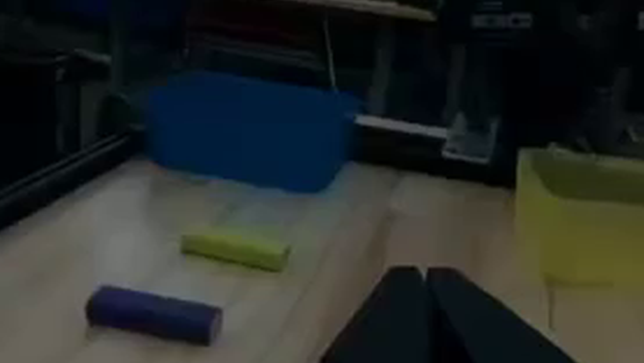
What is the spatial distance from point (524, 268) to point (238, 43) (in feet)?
11.457

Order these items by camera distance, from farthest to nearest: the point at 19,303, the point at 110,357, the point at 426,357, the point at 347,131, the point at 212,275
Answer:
the point at 347,131
the point at 212,275
the point at 19,303
the point at 110,357
the point at 426,357

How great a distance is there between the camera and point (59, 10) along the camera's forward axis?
12.949 ft

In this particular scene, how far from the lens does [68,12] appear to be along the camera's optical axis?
12.936 ft

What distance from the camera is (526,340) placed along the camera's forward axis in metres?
0.080

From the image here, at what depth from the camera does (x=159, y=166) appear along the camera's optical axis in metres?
0.711

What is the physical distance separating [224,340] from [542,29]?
338mm

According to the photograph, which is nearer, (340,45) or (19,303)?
(19,303)

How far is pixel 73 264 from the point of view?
0.517 meters

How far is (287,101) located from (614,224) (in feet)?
1.152

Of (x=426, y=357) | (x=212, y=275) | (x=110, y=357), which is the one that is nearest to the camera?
(x=426, y=357)

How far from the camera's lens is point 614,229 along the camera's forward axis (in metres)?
0.549

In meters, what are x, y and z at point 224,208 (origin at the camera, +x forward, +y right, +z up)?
(0.635, -0.081, -0.022)

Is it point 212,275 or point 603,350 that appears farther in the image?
point 212,275

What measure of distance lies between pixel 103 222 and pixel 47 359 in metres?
0.188

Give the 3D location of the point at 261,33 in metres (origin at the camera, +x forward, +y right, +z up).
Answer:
(3.866, -0.305, 0.755)

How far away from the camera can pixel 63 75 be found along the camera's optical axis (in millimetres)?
2438

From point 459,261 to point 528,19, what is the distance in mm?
199

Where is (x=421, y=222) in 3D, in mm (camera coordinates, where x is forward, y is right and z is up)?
(647, 87, -35)

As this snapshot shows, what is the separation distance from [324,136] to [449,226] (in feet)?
0.459

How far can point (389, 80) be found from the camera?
10.221 ft

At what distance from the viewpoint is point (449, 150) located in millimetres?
769
